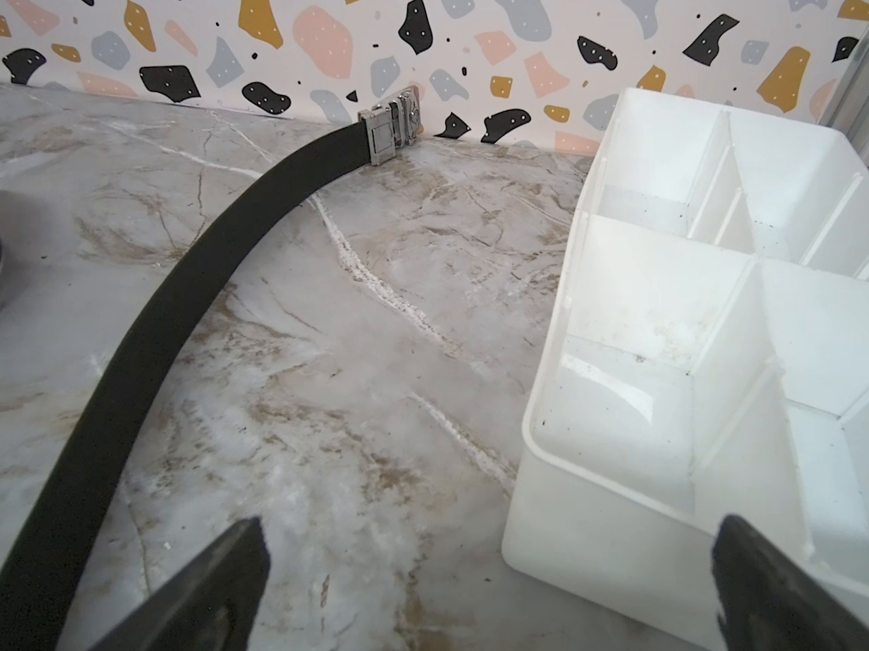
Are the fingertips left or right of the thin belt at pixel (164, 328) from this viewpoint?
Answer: right
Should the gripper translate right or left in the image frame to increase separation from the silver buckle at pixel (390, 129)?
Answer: right
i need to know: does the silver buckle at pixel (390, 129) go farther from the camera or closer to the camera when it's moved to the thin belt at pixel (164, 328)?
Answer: closer
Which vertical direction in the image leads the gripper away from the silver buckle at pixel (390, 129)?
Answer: down
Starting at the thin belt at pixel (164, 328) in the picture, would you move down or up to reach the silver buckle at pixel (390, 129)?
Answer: up
